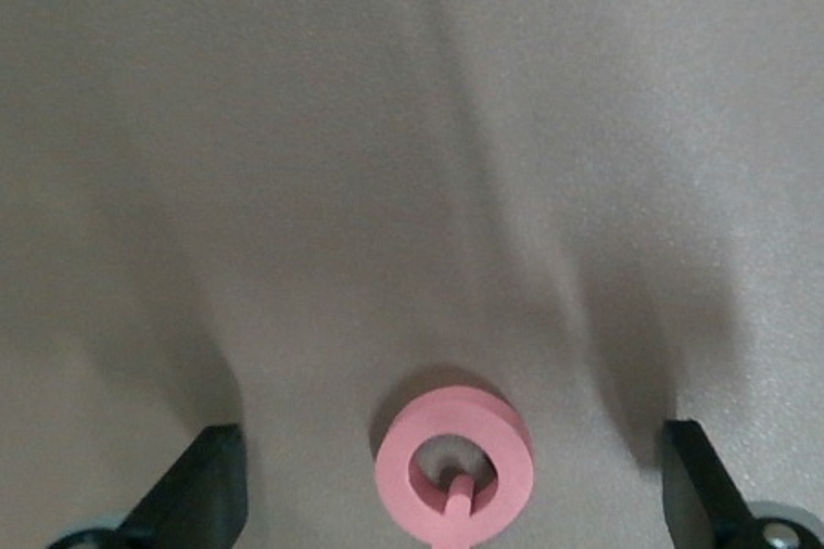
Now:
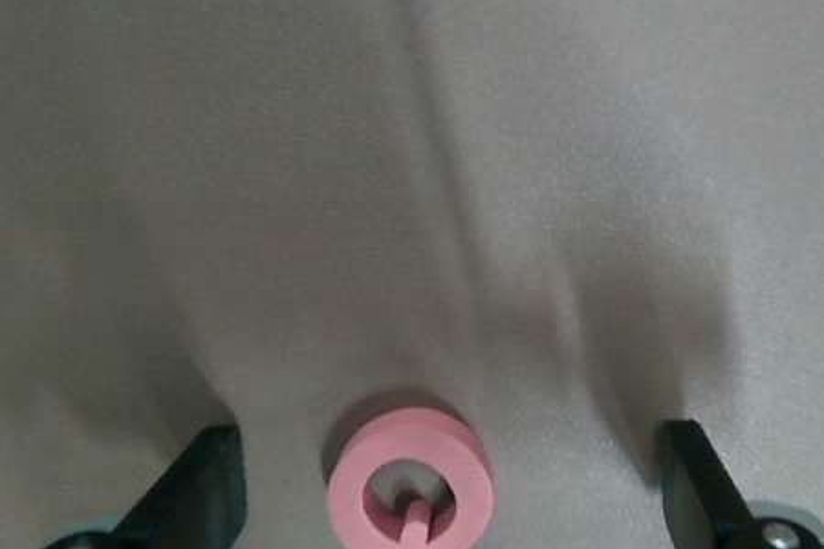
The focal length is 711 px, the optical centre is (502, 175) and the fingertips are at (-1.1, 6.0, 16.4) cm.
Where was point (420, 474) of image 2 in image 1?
[463, 449]
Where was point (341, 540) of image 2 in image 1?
[389, 512]
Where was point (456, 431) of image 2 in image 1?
[497, 408]
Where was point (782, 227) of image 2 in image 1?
[817, 209]
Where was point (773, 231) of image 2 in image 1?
[807, 213]
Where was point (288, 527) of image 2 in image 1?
[338, 499]
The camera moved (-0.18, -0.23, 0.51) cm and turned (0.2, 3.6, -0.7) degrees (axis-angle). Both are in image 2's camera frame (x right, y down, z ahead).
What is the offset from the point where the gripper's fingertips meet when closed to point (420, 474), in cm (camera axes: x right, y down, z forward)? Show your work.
In image 1: (463, 449)
Lens distortion: small
With the camera's turn undone = (463, 449) rotated by (-0.2, -3.6, 0.7) degrees = (415, 453)
Shift in y = 453 - 474 = -21 px
Pixels from centre = 453 - 175 = 278 px
Depth = (focal length * move down - pixels from centre * move ahead) / shift = (711 * (-0.23) - 278 * 0.51) / (-21) = (-163.53 - 141.78) / (-21) = -305.31 / (-21) = 14.5 cm
Right of the camera = (x - centre x) * depth / focal length = (420 - 502) * 14.5 / 711 = -1.7 cm
Down from the camera = (y - centre y) * depth / focal length = (474 - 175) * 14.5 / 711 = 6.1 cm
Offset = (right, down, depth) - fingertips = (-1.7, 6.1, 14.5) - (-1.1, 6.0, 16.4) = (-0.6, 0.1, -1.9) cm
If I closed now, would that point be between the fingertips? yes
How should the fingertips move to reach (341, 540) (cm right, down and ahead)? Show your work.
In image 1: (389, 512)
Lens distortion: small
With the camera's turn undone = (389, 512) rotated by (-0.2, -3.6, 0.7) degrees = (338, 518)
Shift in y = 518 - 540 = -22 px
Pixels from centre = 518 - 175 = 343 px
Depth = (focal length * move down - pixels from centre * move ahead) / shift = (711 * (-0.23) - 343 * 0.51) / (-22) = (-163.53 - 174.93) / (-22) = -338.46 / (-22) = 15.4 cm
Right of the camera = (x - centre x) * depth / focal length = (341 - 502) * 15.4 / 711 = -3.5 cm
Down from the camera = (y - centre y) * depth / focal length = (540 - 175) * 15.4 / 711 = 7.9 cm
Offset = (right, down, depth) - fingertips = (-3.5, 7.9, 15.4) - (-1.1, 6.0, 16.4) = (-2.4, 1.9, -1.0) cm
If I closed now, would that point be between the fingertips? no
